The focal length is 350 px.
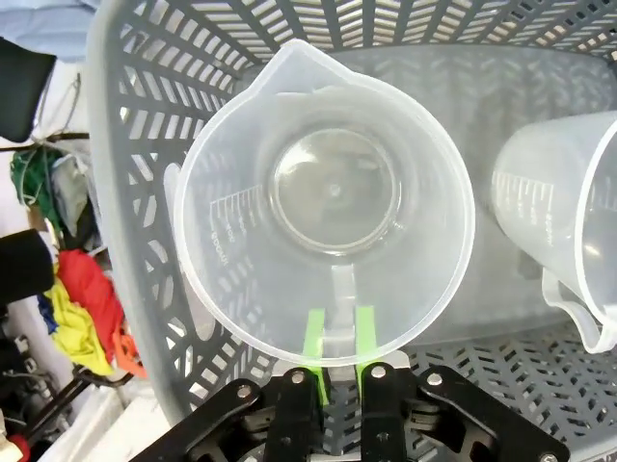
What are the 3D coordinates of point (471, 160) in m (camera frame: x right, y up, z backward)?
(0.100, 0.048, -0.200)

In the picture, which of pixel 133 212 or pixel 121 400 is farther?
pixel 121 400

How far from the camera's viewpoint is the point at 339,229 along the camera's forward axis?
0.204 meters

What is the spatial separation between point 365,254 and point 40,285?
120.5 centimetres

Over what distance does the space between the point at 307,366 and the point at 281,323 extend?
0.024 metres

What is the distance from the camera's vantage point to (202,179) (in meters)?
0.113

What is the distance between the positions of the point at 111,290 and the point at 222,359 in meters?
1.181

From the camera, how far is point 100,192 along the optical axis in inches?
4.21

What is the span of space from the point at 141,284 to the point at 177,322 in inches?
1.11

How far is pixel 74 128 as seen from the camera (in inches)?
46.26

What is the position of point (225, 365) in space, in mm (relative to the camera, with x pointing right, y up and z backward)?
(-46, -69, -175)

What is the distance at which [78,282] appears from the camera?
108.6cm

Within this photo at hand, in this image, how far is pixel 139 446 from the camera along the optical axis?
44.19 inches

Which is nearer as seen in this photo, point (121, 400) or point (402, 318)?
point (402, 318)

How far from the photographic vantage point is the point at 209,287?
11.4 cm

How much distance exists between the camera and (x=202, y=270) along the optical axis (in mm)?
114

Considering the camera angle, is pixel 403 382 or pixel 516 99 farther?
pixel 516 99
